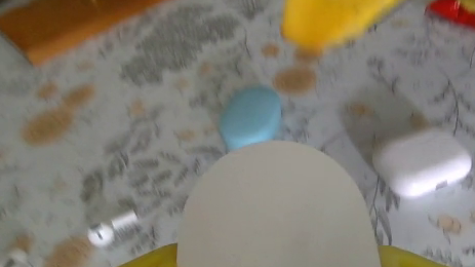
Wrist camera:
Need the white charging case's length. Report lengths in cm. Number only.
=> 5.6
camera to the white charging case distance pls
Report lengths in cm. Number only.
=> 25.3
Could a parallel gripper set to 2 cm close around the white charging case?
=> no
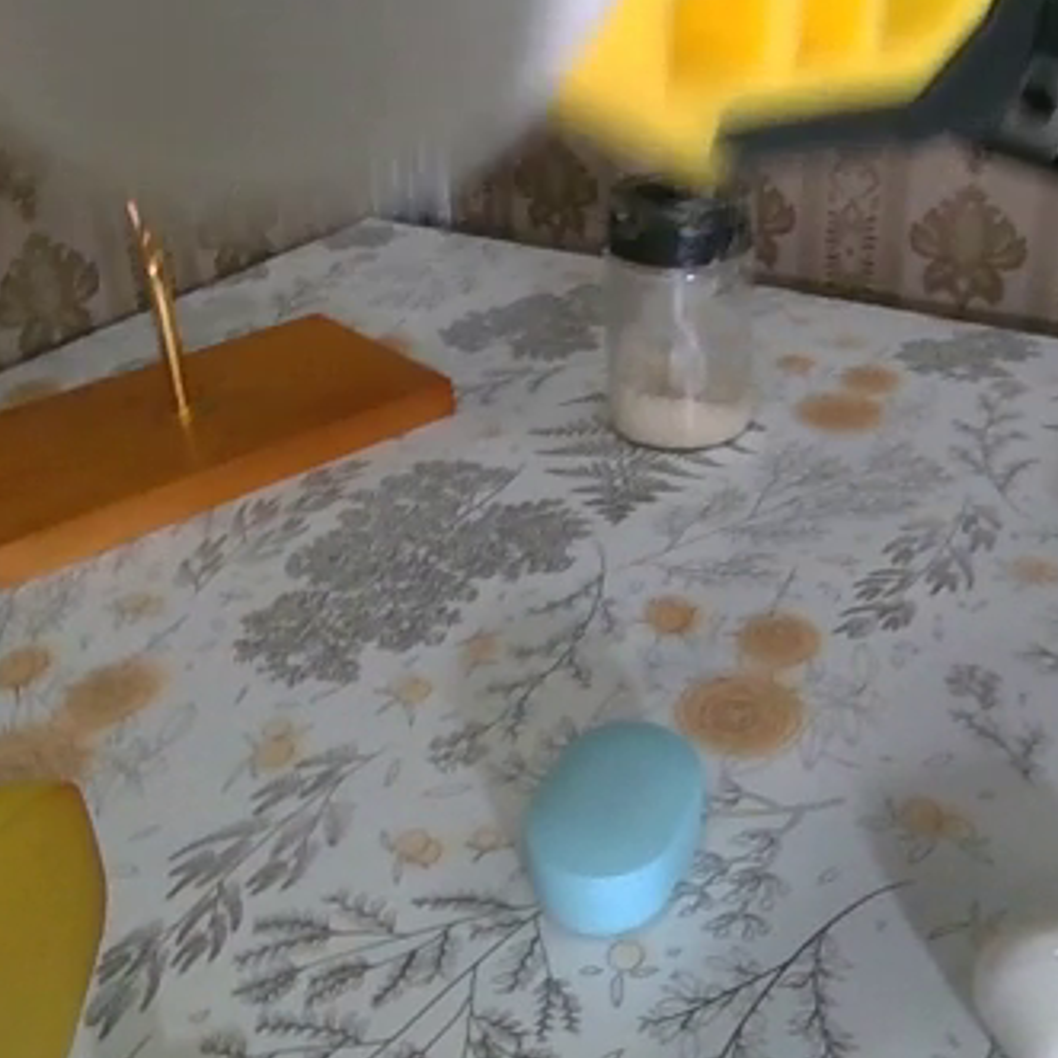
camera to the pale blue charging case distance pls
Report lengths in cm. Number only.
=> 31.3
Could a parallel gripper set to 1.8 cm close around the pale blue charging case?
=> no
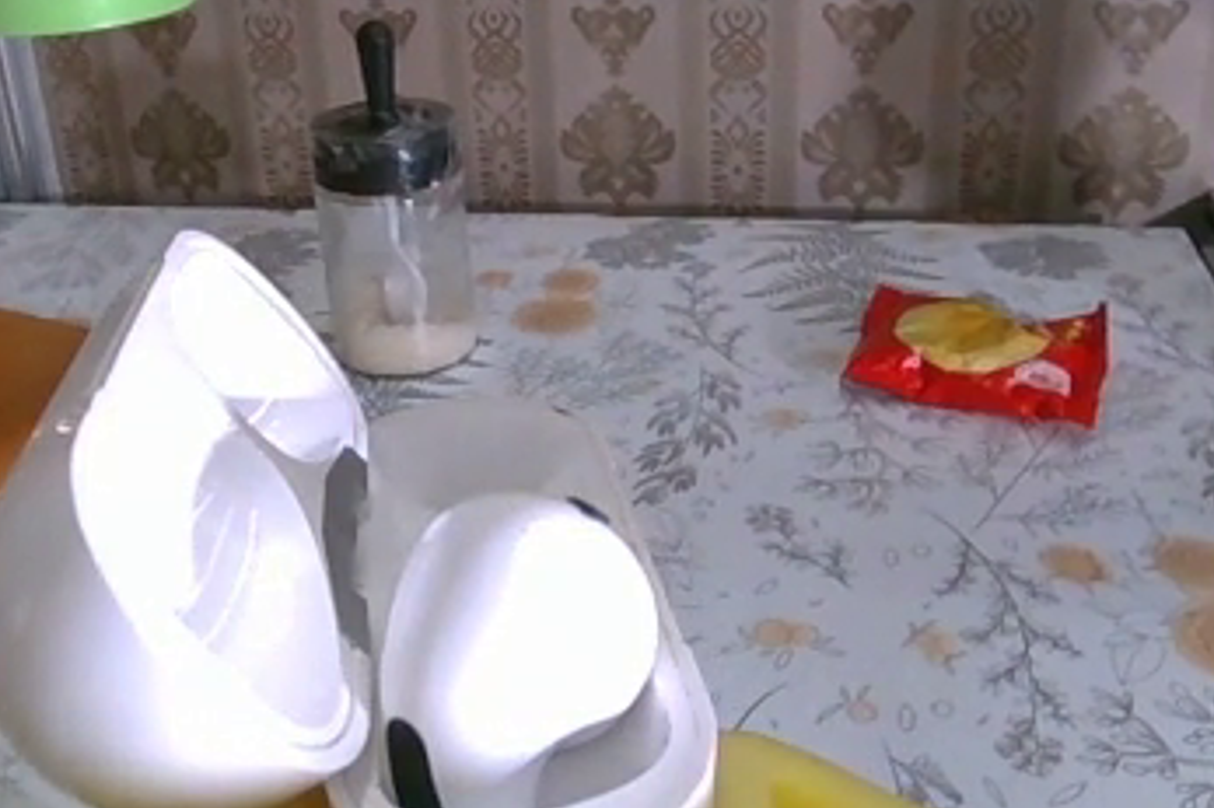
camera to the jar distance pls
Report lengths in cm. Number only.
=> 55.7
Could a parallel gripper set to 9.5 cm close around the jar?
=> yes
